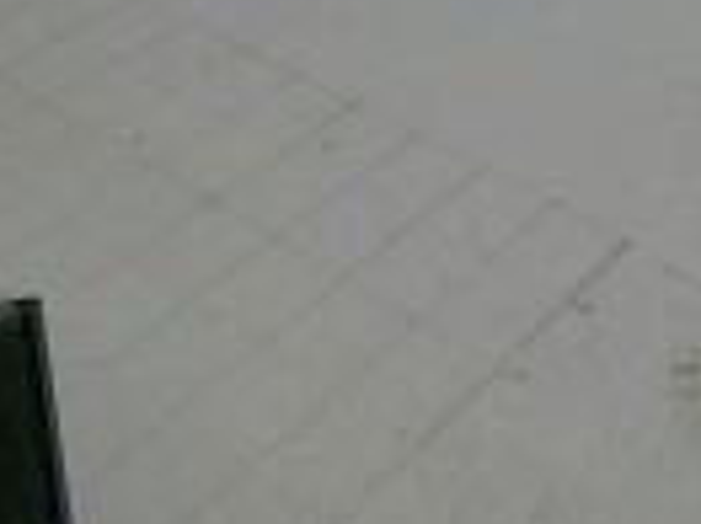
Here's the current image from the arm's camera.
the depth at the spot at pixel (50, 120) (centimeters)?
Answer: 28 centimeters
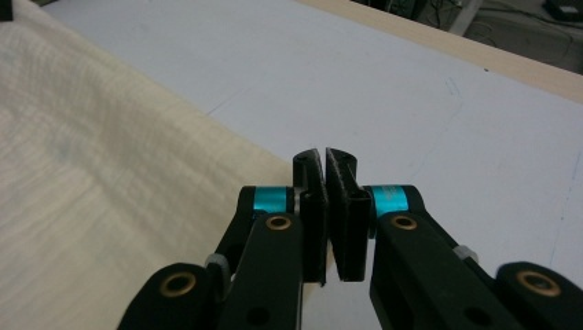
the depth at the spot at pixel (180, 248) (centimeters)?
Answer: 14 centimeters
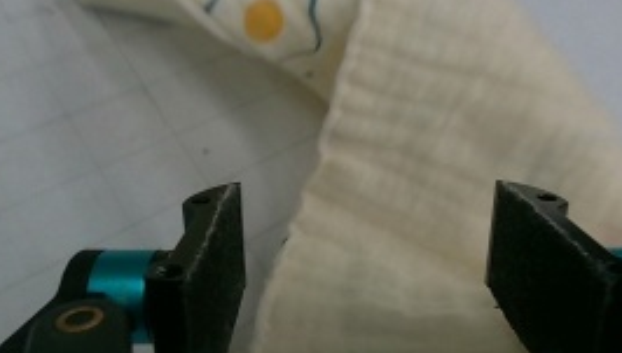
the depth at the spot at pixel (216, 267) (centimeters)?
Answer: 8 centimeters
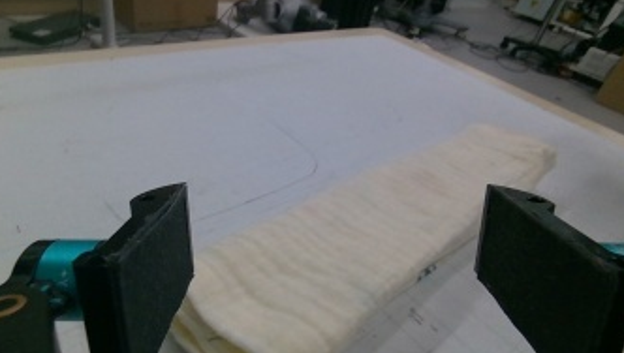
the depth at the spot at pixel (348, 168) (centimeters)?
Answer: 30 centimeters
